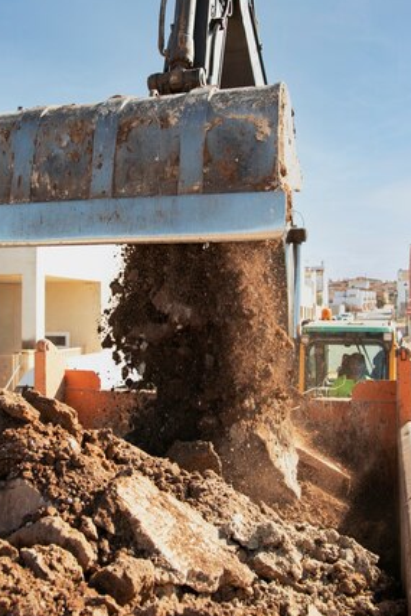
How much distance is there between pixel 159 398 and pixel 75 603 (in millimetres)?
2356

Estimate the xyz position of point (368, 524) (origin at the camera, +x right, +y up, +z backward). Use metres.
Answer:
(0.99, -1.31, -4.35)

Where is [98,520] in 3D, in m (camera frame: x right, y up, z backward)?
(-0.44, -0.87, -2.91)

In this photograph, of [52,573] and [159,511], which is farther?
[159,511]

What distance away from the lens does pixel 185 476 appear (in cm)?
361

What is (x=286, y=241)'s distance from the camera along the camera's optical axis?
498 centimetres

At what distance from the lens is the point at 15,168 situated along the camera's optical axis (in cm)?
367

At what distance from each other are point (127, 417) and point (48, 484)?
6.69ft

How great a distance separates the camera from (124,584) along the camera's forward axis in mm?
2584

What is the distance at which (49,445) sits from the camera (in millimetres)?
3324

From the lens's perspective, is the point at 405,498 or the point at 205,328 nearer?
the point at 405,498

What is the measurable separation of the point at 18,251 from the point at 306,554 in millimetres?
11591

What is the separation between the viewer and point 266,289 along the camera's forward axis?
467 cm

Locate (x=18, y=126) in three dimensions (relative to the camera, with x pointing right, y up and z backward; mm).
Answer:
(-1022, 991, -3757)

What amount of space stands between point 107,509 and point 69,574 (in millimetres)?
393

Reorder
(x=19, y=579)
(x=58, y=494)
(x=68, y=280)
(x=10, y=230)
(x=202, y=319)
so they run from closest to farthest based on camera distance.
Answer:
1. (x=19, y=579)
2. (x=58, y=494)
3. (x=10, y=230)
4. (x=202, y=319)
5. (x=68, y=280)

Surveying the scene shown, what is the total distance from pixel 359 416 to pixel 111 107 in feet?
9.92

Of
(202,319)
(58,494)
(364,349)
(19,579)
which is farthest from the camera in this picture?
(364,349)

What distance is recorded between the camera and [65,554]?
2666 mm

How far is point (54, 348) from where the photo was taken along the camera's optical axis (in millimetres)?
5457

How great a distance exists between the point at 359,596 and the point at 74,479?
1.33 m

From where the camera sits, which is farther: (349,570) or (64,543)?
(349,570)

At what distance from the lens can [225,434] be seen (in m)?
4.44
